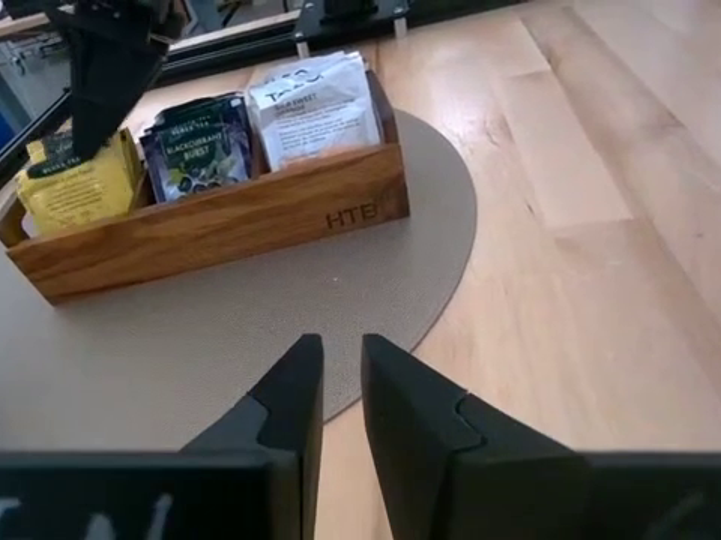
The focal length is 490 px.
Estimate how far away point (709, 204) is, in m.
0.238
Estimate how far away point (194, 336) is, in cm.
26.4
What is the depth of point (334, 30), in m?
0.517
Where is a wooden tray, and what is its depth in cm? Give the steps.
Pixel: (332, 195)
Opposite edges: (22, 271), (397, 141)
Apparent size = sqrt((397 - 22)^2 + (271 - 141)^2) = 397 px
Real size ≈ 23.9 cm
Depth = focal length * real size / apparent size = 490 * 23.9 / 397 = 29.5 cm
